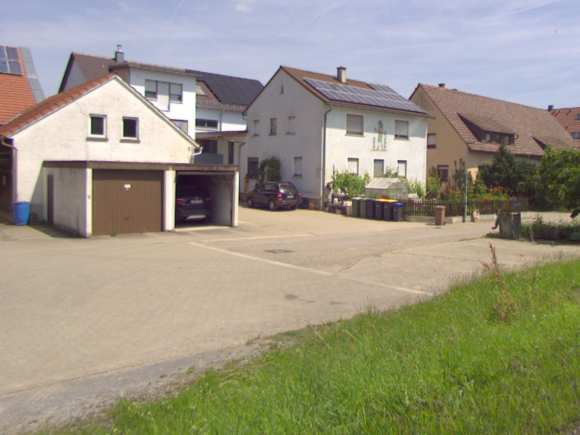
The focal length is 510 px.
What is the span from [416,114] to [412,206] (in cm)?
1242

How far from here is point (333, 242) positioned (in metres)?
17.3

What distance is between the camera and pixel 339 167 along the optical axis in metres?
32.5

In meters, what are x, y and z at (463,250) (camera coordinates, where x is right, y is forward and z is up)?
(5.20, 14.97, -0.94)

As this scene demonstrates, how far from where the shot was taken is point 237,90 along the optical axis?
43845mm

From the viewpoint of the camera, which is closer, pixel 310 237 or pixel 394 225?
pixel 310 237

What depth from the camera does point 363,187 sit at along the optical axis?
32271 mm

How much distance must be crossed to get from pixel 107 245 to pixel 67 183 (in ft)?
15.4

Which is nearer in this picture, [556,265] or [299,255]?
[556,265]

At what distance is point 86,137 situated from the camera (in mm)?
22814

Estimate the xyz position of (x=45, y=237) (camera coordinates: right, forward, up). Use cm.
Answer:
(-835, 1788, -64)

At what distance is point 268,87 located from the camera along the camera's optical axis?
1401 inches

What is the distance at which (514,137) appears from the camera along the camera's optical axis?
150ft

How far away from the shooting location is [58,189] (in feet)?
65.4

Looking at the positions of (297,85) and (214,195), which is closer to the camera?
(214,195)

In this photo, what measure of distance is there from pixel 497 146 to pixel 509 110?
34.1 ft

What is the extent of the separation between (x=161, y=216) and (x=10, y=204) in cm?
735

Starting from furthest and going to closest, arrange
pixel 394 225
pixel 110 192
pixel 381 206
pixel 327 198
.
pixel 327 198
pixel 381 206
pixel 394 225
pixel 110 192

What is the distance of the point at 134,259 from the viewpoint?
42.4 feet

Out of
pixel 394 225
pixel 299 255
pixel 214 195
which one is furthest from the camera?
pixel 394 225

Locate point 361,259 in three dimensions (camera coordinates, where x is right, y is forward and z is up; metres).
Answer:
(1.90, 13.41, -1.06)

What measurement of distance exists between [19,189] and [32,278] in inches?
503

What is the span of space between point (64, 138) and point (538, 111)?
52.3 meters
